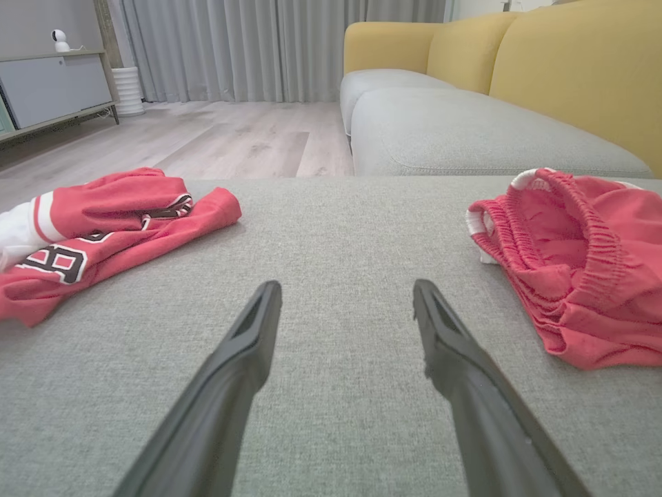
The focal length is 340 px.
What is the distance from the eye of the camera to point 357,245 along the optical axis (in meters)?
0.276

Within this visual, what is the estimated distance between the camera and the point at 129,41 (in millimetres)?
3318

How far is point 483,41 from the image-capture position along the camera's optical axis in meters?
1.531

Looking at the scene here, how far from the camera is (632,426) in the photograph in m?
0.148

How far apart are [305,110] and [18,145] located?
2045mm

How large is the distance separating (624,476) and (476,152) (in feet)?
1.966

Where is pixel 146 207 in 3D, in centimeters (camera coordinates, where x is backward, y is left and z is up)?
(-29.3, 15.6, 3.5)

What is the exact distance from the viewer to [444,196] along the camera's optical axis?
36.4cm

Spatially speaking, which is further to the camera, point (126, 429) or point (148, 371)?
point (148, 371)

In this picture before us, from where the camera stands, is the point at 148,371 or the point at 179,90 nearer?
the point at 148,371

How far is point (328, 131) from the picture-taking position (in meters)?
2.357

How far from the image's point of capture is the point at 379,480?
0.452ft

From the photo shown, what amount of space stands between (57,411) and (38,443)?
0.016 meters

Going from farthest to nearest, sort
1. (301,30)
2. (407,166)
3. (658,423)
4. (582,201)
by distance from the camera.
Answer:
(301,30) > (407,166) > (582,201) > (658,423)

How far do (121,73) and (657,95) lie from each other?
129.47 inches

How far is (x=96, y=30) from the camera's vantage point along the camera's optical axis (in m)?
2.678

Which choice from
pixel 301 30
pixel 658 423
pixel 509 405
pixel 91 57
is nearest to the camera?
pixel 509 405

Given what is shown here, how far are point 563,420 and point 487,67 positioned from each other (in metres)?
1.759

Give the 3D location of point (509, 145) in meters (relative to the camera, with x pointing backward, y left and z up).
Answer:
(-0.656, -0.353, 0.203)

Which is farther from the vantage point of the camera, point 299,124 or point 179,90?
point 179,90

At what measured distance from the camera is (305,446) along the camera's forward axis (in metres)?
0.150

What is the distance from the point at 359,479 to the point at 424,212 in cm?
24.2

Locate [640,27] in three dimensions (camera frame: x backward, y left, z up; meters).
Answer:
(-0.718, -0.705, 0.505)
